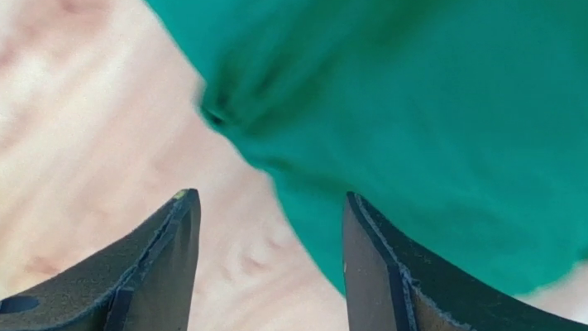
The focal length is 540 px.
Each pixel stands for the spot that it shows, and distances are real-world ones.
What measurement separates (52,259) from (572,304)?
0.28m

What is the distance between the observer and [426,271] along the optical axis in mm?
96

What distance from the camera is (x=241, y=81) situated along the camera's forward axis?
0.26 meters

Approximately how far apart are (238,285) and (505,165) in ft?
0.48

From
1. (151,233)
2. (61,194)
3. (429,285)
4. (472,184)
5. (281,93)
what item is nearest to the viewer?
(429,285)

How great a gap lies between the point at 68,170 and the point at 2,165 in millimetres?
53

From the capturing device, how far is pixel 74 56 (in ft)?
1.00

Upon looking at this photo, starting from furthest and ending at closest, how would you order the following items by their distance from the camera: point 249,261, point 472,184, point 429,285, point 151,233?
1. point 249,261
2. point 472,184
3. point 151,233
4. point 429,285

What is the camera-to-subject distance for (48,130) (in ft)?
1.03

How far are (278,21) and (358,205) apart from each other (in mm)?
132

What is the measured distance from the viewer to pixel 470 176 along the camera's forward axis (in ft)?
0.74

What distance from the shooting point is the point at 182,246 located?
12.2 centimetres

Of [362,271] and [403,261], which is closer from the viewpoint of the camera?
[403,261]

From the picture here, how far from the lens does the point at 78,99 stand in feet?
1.00

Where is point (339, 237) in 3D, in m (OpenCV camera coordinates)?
(0.021, 0.034, 0.258)

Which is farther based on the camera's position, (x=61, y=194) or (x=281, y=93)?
(x=61, y=194)

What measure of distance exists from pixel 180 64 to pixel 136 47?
30mm

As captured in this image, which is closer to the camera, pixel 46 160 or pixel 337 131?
pixel 337 131

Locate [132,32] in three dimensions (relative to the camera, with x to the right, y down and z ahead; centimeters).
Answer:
(-8.9, -7.3, 28.9)

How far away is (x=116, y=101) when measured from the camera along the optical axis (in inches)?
11.71

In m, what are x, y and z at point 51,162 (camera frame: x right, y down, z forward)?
(-0.146, -0.002, 0.317)

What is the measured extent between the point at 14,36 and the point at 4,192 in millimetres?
97

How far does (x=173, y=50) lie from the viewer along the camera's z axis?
0.28 m
